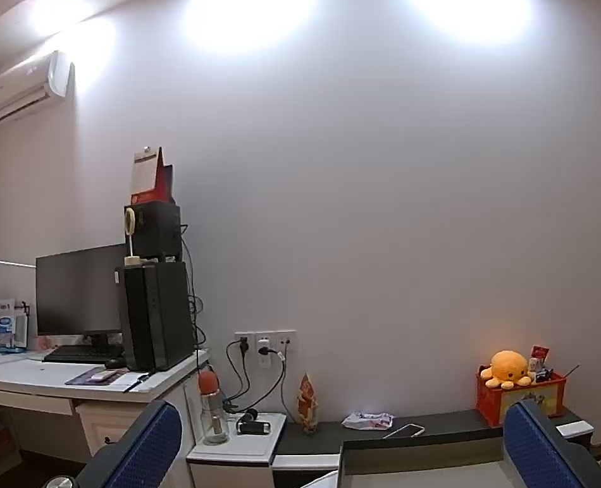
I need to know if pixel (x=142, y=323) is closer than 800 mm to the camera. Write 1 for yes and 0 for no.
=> 0
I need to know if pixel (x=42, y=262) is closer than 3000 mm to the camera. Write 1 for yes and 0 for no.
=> 1
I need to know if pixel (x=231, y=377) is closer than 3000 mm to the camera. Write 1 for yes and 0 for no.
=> 1
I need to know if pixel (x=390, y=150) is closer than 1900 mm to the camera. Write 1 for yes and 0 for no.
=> 1
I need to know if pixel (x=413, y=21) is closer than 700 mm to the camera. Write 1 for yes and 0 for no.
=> 0
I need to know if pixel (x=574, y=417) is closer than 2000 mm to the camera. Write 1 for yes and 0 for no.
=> 1
